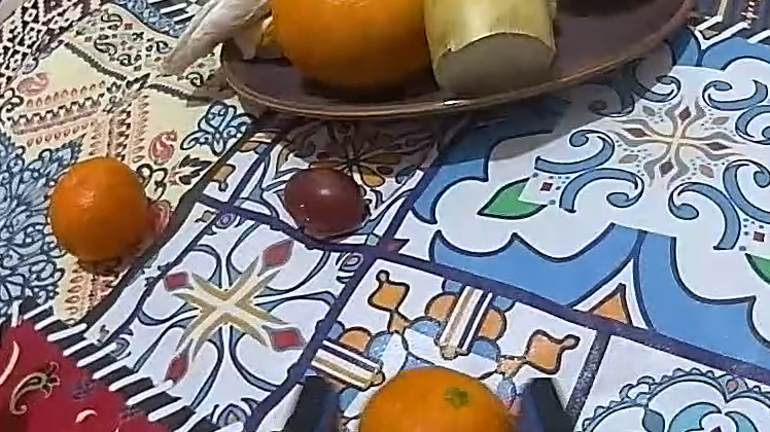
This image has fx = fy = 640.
1. Please state which is smaller in reality, the yellow-green cylindrical fruit at [489, 6] or the dark fruit at [323, 201].
the dark fruit
2. To get to the dark fruit at [323, 201], must the dark brown plate at [597, 34] move right or left in the picture?
left
3. In the wrist camera image, does the yellow-green cylindrical fruit at [489, 6] need to be moved right or left to be at the dark fruit at [323, 201]?
left
4. Is the dark fruit at [323, 201] down or up from the yellow-green cylindrical fruit at [489, 6], going by the image?
down
5. To reach the dark brown plate at [597, 34], which vertical direction in the picture must the dark fruit at [323, 201] travel?
up
